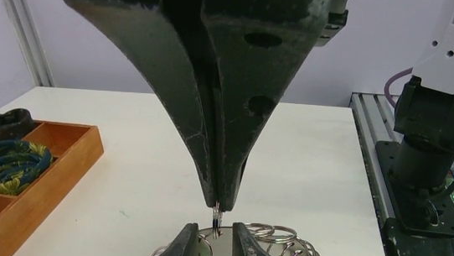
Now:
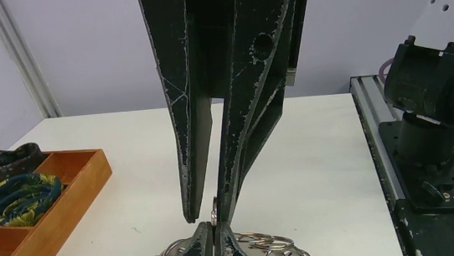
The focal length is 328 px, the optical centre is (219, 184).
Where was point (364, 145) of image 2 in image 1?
[360, 161]
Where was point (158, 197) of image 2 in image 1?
[150, 184]
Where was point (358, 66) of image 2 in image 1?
[360, 83]
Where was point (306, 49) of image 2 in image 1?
[313, 57]
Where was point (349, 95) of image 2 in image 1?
[349, 109]
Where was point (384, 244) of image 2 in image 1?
out of view
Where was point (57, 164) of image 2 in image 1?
[47, 134]
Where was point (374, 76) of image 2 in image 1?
[375, 95]
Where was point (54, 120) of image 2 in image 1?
[46, 89]
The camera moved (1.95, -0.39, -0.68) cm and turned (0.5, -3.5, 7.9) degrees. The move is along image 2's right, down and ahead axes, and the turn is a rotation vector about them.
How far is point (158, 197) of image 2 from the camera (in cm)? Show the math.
Same point in image 1: (150, 184)
Lens distortion: small
With the camera's turn undone = (150, 184) rotated by (-0.5, 3.5, -7.9) degrees = (171, 195)
Parallax in x = 171 - 158 = 13 px
Pixels from centre = 171 - 219 = -48 px
Depth = (focal length * move right - pixels from centre * move ahead) / parallax = (328 * 1.95 - (-48) * (-0.68)) / 13 = (639.6 - 32.64) / 13 = 606.96 / 13 = 46.7 cm
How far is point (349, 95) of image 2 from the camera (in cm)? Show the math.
Same point in image 1: (349, 109)
Lens distortion: small
With the camera's turn undone = (349, 109) rotated by (-0.5, 3.5, -7.9) degrees = (361, 91)
Parallax in x = 361 - 349 = 12 px
Pixels from centre = 361 - 219 = 142 px
Depth = (focal length * move right - pixels from centre * move ahead) / parallax = (328 * 1.95 - 142 * (-0.68)) / 12 = (639.6 - (-96.56)) / 12 = 736.16 / 12 = 61.3 cm
